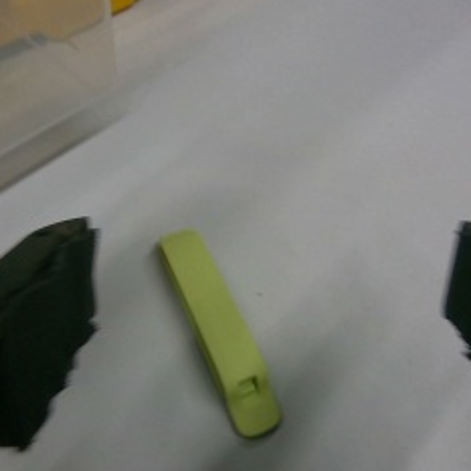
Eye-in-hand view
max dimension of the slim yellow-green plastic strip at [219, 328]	2.6 in
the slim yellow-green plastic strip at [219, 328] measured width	0.5 in
